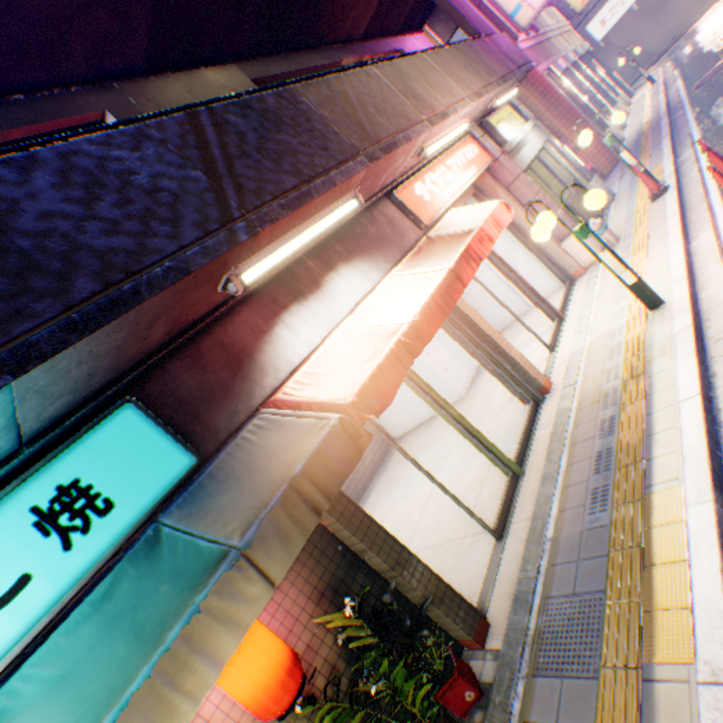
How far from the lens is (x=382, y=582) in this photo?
461 centimetres

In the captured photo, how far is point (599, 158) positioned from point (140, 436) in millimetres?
17514

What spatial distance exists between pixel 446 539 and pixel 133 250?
564 cm

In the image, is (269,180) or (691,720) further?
(269,180)

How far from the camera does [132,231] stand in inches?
117

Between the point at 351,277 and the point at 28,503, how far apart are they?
3807 mm

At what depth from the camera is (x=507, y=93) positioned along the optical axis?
1082cm

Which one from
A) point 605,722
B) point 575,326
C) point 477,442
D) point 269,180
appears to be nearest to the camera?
point 605,722

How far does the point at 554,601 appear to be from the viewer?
4163mm

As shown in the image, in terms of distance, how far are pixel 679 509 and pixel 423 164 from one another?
255 inches

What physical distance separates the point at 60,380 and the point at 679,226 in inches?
368

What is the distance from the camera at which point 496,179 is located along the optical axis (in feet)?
31.9

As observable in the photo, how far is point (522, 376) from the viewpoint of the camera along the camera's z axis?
281 inches

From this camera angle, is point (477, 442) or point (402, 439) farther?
point (402, 439)

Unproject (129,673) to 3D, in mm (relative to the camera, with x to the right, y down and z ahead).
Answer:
(-1193, 1607, 2389)

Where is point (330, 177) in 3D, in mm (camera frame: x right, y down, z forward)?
(-311, -1869, 4444)

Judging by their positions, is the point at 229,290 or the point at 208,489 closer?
the point at 208,489

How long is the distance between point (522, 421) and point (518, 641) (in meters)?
3.67

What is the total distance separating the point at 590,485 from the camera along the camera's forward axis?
486 centimetres

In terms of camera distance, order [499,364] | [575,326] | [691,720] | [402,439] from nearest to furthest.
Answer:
1. [691,720]
2. [499,364]
3. [575,326]
4. [402,439]

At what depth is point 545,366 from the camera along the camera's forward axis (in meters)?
8.01

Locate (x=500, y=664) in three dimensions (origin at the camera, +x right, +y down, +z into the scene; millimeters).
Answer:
(1280, 2760, 4117)

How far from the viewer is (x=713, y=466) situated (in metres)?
3.87
